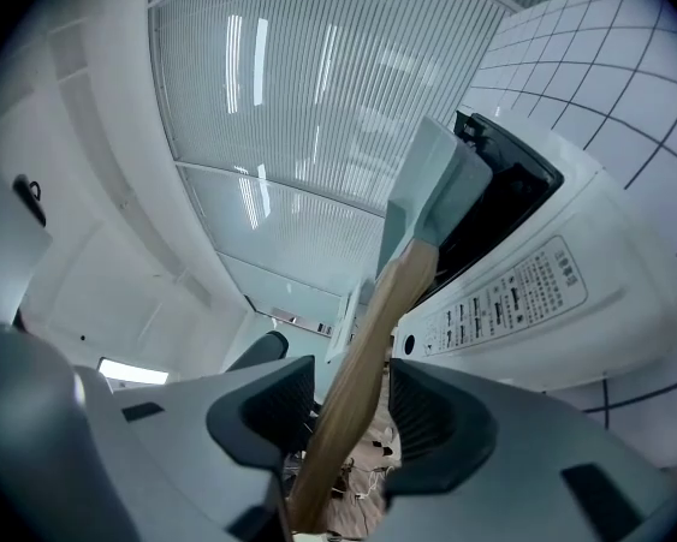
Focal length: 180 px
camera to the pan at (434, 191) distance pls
The z-distance from the camera to the pan at (434, 191) is 0.10 metres.
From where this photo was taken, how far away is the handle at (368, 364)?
From the viewpoint of this photo, the handle at (368, 364) is 0.09 metres away.
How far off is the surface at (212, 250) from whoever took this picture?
Seen from the camera, the surface at (212, 250) lies at a depth of 1.84 metres.
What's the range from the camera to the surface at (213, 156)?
In camera coordinates, the surface at (213, 156) has a depth of 0.91 metres.
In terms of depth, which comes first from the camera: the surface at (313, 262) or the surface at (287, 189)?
Comparing how far the surface at (313, 262) and the surface at (287, 189) are from the camera, the nearer is the surface at (287, 189).
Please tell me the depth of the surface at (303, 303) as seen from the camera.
Looking through the camera, the surface at (303, 303) is about 2.30 metres away.
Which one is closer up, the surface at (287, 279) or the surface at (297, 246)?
Comparing how far the surface at (287, 279) and the surface at (297, 246) are from the camera, the nearer is the surface at (297, 246).
